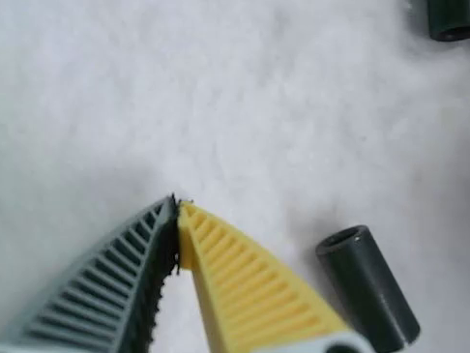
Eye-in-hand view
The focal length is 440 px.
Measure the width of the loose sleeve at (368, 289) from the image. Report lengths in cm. 1.7 centimeters
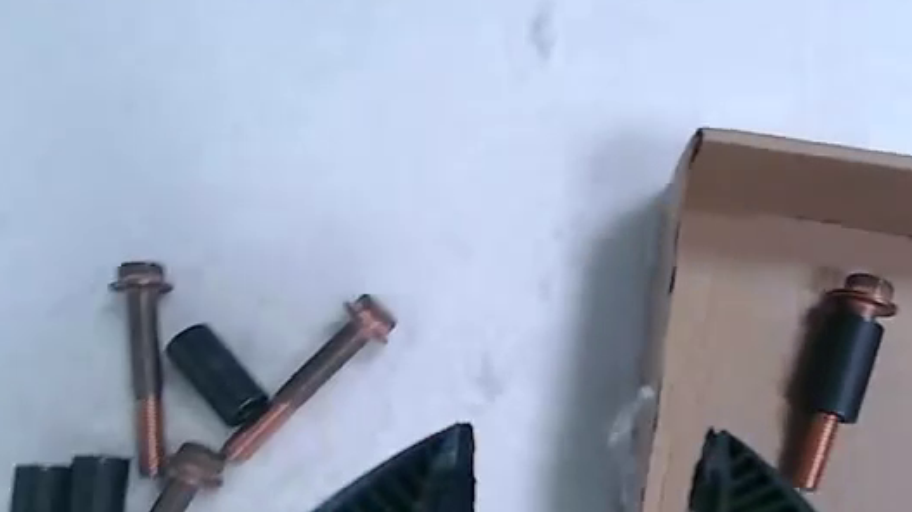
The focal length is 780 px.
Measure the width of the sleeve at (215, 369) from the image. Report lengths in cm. 1.6 centimeters
